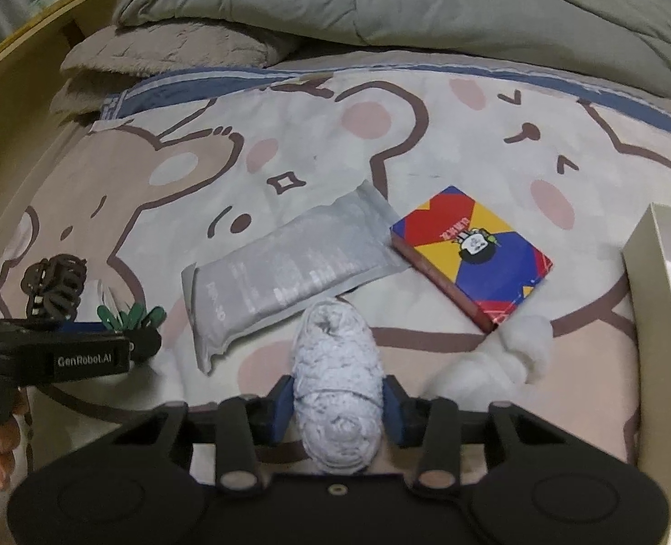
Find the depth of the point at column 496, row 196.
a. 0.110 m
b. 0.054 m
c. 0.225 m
c

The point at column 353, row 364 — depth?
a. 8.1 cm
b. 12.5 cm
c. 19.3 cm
b

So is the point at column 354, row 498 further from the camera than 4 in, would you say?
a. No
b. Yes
a

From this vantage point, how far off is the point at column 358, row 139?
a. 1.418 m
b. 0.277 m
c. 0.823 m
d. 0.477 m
b

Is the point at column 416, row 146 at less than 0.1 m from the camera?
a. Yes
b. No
b

